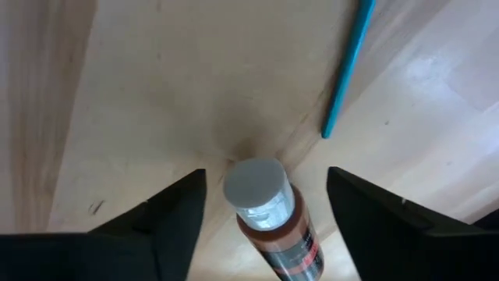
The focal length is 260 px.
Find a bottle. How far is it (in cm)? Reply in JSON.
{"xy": [274, 222], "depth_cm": 10.8}
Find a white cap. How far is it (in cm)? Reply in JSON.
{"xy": [257, 187], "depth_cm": 10.2}
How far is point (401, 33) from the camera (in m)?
0.10
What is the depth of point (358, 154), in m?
0.14
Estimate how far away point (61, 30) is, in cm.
7.3
